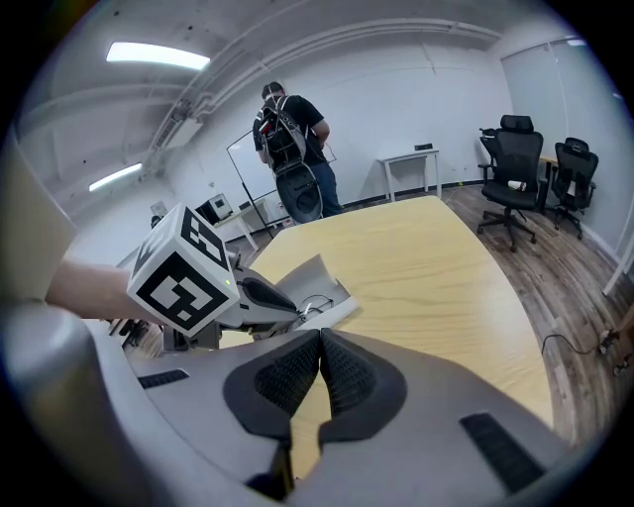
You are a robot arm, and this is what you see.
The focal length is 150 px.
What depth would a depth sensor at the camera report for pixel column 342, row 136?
228 cm.
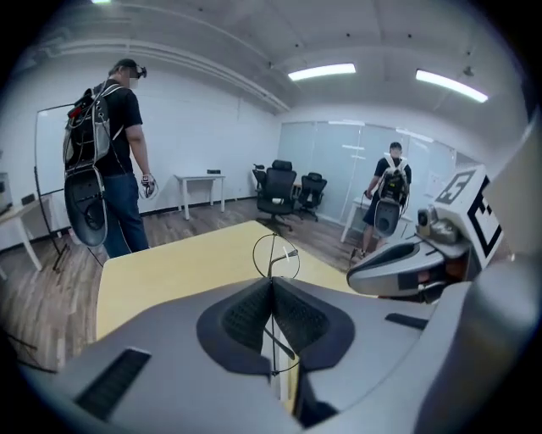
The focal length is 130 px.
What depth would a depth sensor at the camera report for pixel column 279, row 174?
233 cm.
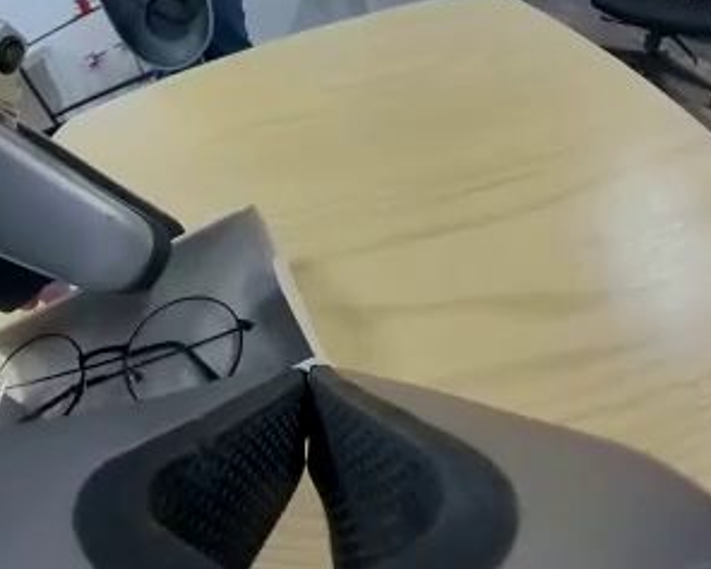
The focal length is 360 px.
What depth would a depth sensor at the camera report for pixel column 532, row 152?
18 cm.
